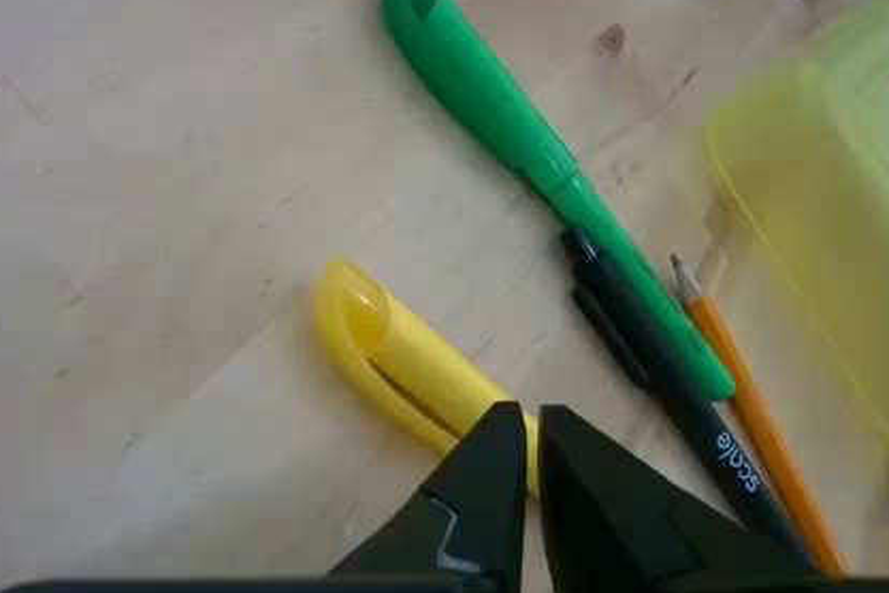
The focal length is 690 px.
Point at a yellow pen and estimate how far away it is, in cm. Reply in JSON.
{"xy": [401, 357], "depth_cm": 12.1}
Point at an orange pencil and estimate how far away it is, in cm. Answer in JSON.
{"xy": [762, 434], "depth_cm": 19.5}
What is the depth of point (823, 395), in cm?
23.5
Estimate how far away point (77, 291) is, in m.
0.100
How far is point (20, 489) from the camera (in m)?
0.089
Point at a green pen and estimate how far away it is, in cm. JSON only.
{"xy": [527, 143], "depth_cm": 16.1}
